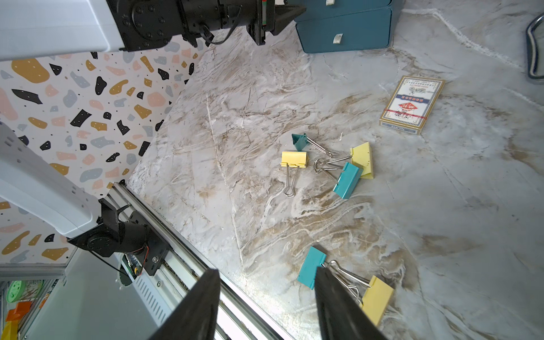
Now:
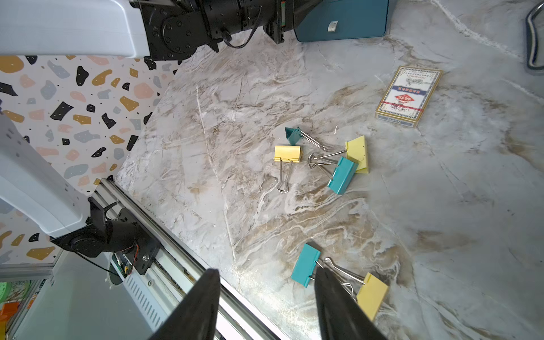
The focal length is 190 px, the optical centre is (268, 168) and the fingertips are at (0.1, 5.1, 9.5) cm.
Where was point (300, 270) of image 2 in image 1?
[306, 272]
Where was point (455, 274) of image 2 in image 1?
[461, 278]
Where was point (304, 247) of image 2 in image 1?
[310, 250]
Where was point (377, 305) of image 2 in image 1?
[383, 308]
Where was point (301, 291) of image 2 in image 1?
[307, 294]
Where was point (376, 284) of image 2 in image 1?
[381, 287]
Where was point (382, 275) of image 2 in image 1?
[388, 279]
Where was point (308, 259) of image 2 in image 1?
[314, 262]
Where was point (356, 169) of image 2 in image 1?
[361, 174]
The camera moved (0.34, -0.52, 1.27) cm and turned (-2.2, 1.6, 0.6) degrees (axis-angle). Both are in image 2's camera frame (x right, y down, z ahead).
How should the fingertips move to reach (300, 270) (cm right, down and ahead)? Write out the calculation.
In image 1: (306, 272)
Lens distortion: small
With the camera's turn undone = (306, 272) rotated by (2.2, -1.6, -0.6) degrees = (301, 262)
Shift in y = 262 − 270 = -8 px, too small to triangulate
Estimated depth ≈ 27.4 cm
Right of the camera ≈ 4.7 cm
Down from the camera ≈ 13.6 cm
From the fingertips = (right, down, depth) − fingertips = (4.7, 13.6, 27.4) − (0.1, 5.1, 9.5) = (4.6, 8.5, 17.9) cm
Between the fingers? no
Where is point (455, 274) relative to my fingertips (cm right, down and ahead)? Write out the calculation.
In image 1: (461, 278)
Lens distortion: small
With the camera's turn undone = (461, 278) rotated by (2.2, -1.6, -0.6) degrees = (448, 264)
Shift in y = 264 − 274 = -10 px
Pixels from centre = 264 − 168 = 96 px
Depth = (focal length × move down − pixels from centre × move ahead) ÷ shift = (190 × (-0.52) − 96 × 1.27) ÷ (-10) = (-98.8 − 121.92) ÷ (-10) = -220.72 ÷ (-10) = 22.1 cm
Right of the camera ≈ 21.8 cm
Down from the camera ≈ 11.5 cm
From the fingertips = (right, down, depth) − fingertips = (21.8, 11.5, 22.1) − (0.1, 5.1, 9.5) = (21.7, 6.4, 12.6) cm
Between the fingers? no
